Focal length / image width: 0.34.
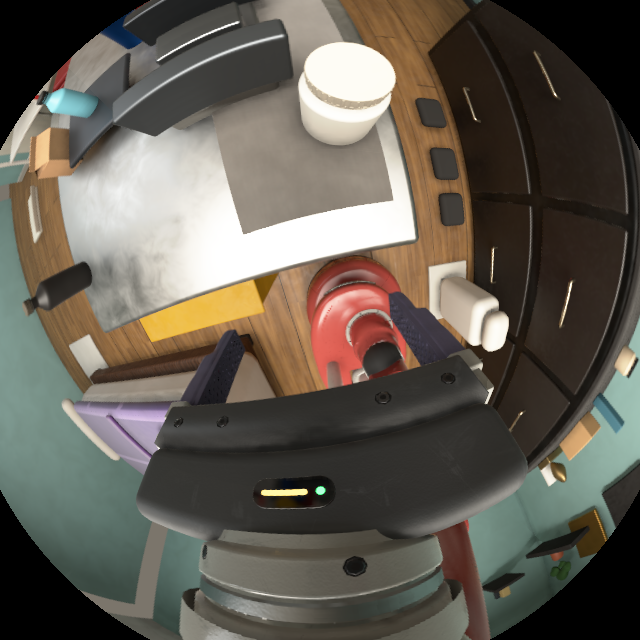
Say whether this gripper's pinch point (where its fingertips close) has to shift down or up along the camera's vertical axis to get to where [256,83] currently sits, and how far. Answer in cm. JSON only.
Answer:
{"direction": "up", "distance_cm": 27.6}

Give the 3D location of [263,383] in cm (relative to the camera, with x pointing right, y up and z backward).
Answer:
(-27.9, -31.3, -102.1)

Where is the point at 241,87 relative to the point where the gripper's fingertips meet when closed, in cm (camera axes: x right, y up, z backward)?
(-8.5, 27.1, 1.7)

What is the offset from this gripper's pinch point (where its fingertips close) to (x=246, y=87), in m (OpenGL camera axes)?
(-0.080, 0.274, 0.014)

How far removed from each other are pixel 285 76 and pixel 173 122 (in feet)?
0.491

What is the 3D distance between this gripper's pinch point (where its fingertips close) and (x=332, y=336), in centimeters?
59.8

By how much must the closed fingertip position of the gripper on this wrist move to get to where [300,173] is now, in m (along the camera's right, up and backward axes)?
(-0.019, 0.188, -0.081)

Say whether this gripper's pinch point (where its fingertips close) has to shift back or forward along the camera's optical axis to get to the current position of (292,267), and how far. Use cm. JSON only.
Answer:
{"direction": "forward", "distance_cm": 15.5}

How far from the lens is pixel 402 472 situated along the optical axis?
3.6cm

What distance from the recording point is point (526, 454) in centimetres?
61.6

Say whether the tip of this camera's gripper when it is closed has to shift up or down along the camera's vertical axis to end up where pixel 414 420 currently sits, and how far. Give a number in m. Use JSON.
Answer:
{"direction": "down", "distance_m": 0.023}

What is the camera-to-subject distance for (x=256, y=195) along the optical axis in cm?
24.4

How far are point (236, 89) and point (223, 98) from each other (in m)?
0.022

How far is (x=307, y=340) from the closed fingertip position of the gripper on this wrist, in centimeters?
111.8

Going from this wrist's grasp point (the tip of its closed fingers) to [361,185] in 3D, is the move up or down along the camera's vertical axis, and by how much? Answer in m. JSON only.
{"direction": "up", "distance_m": 0.177}

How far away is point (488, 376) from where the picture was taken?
40.95 inches

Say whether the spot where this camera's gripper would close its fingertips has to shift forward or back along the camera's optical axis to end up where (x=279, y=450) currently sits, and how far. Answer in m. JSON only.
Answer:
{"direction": "back", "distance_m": 0.102}

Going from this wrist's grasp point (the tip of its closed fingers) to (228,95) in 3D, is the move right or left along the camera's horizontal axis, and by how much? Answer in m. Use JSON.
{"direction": "left", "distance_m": 0.104}

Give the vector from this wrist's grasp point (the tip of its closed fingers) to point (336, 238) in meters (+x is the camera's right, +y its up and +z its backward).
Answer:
(0.028, 0.115, -0.134)
